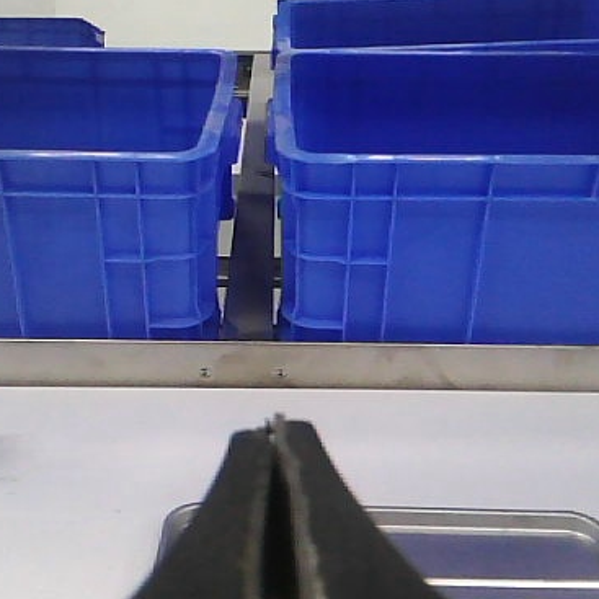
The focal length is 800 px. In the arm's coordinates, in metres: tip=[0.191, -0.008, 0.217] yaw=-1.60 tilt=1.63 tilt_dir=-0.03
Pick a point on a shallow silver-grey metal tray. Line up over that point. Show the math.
Shallow silver-grey metal tray: pixel (545, 580)
Where the gripper would land: below the image
Offset right in the image: about 0.126 m
Offset up in the image: about 0.235 m
Image right, in the arm's axes = (cos(yaw), sin(yaw)) = (cos(-1.60), sin(-1.60)) = (-0.029, -1.000)
Image up, in the arm's axes = (-sin(yaw), cos(yaw)) = (1.000, -0.029)
Move = offset right * image right + offset up * image up = 0.126 * (-0.029, -1.000) + 0.235 * (1.000, -0.029) = (0.231, -0.133) m
Goal = tip + move = (0.191, -0.008) + (0.231, -0.133) = (0.422, -0.141) m
Length of the move = sqrt(0.231^2 + (-0.133)^2) = 0.267 m
Lined up already (within 0.02 m)? 0.267 >= 0.02, so no
